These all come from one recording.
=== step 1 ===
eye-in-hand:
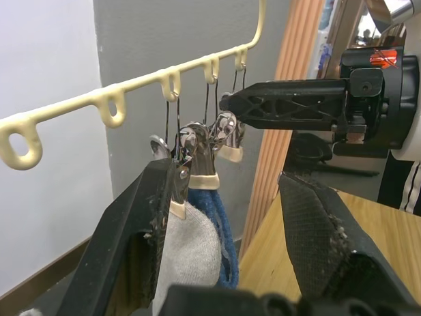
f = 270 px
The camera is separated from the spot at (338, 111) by 14 cm.
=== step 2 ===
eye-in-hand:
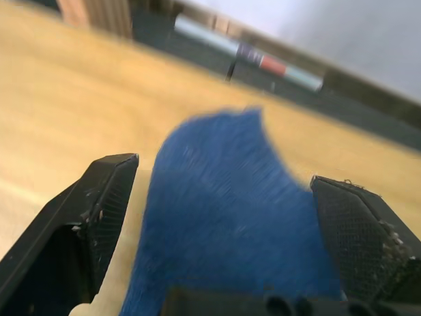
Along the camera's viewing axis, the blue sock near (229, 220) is 11 cm out.
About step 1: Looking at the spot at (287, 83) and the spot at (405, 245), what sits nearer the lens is the spot at (287, 83).
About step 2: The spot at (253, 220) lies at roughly 11 cm from the camera.
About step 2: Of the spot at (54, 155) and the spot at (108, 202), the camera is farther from the spot at (54, 155).
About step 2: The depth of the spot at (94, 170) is 8 cm.
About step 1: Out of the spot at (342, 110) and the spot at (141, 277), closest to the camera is the spot at (141, 277).
